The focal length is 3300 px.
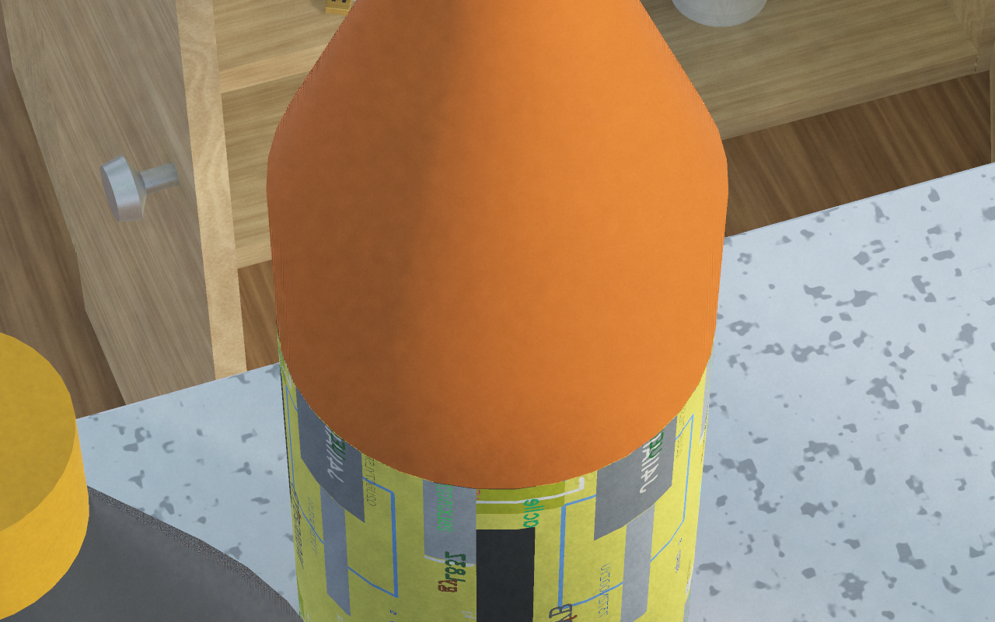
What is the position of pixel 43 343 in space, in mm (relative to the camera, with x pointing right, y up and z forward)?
(-239, -17, 1738)

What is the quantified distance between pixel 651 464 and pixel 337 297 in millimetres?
69

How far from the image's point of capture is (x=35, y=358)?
1.191 feet

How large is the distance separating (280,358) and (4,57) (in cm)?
132.0

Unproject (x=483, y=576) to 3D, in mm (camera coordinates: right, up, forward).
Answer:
(-2, -46, 569)

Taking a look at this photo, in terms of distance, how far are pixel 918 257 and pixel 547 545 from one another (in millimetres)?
232

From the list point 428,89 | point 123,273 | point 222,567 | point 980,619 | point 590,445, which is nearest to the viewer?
point 222,567

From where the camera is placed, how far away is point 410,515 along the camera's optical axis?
559 mm

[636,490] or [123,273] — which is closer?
[636,490]

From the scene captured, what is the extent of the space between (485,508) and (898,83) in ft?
4.32

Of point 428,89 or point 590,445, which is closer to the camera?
point 428,89

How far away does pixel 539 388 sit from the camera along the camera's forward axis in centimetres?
52.6

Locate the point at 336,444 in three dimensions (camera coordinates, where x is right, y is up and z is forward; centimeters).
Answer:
(-2.7, -2.2, 55.6)

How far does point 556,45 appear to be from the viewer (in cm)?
49.5

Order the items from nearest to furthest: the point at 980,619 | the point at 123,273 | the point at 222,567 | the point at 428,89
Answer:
the point at 222,567 < the point at 428,89 < the point at 980,619 < the point at 123,273

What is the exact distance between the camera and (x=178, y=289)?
4.669 ft

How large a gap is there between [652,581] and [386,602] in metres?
0.05

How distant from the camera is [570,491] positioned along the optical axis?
1.810ft

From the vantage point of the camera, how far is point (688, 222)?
526 millimetres

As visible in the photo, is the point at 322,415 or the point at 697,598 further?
the point at 697,598

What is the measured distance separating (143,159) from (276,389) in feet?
2.20

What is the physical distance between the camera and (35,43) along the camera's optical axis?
168.5cm

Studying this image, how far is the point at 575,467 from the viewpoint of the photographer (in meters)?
0.55
